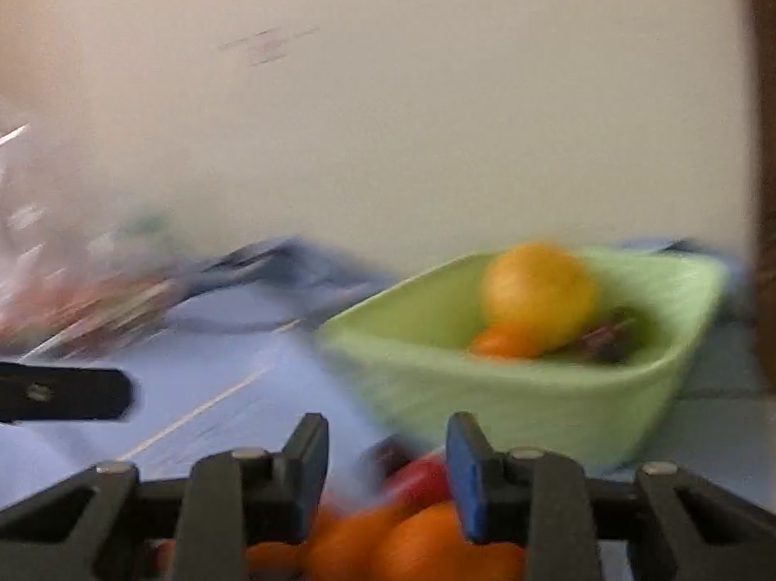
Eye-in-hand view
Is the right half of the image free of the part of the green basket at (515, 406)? no
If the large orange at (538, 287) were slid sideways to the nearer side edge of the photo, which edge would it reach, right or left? right
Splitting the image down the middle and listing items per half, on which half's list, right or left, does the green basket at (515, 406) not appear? left
